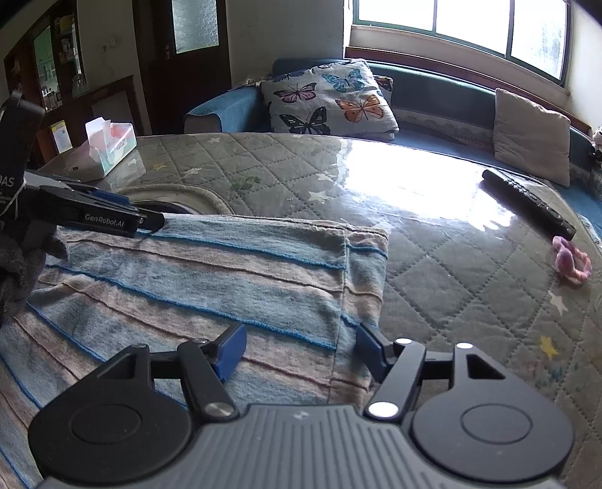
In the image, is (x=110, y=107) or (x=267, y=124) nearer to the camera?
(x=267, y=124)

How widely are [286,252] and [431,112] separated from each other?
5.345ft

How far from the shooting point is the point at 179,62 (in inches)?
68.01

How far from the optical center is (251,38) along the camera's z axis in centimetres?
141.1

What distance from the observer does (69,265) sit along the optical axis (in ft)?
0.710

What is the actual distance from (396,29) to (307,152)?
7.315 feet

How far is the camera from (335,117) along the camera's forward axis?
119.9 centimetres

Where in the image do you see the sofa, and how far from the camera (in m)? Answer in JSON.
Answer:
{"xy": [225, 107], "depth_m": 1.101}

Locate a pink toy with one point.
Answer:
(572,259)

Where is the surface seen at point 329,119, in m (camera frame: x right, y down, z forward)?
(0.129, -0.664, 1.203)

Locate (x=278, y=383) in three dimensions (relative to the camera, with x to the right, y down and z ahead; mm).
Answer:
(-13, 69, 144)

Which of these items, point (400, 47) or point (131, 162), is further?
point (400, 47)

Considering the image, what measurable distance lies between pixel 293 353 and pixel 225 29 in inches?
83.68

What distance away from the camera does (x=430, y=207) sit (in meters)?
0.275

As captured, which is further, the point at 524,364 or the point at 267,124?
the point at 267,124

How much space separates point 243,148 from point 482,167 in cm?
38.1

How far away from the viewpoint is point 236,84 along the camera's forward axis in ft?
5.454

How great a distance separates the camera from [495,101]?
45.50 inches

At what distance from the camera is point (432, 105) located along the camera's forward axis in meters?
1.328

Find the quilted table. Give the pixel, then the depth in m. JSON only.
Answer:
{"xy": [432, 263], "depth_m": 0.215}
